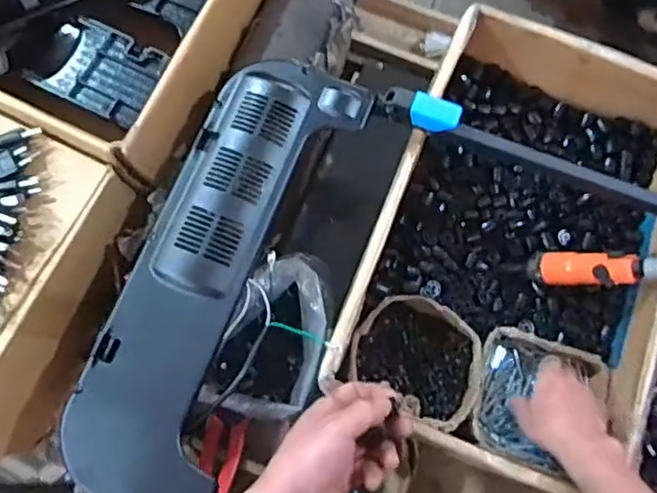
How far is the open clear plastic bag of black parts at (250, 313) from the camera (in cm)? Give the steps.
Opposite edges: (315, 258), (248, 418)
True span ~ 20.6 cm
Span in the image = sqrt((315 - 248)**2 + (418 - 258)**2) = 173 px
Focal length ~ 620 px
Distance from the camera = focal length * true span / span in the image = 620 * 20.6 / 173 = 73.8 cm
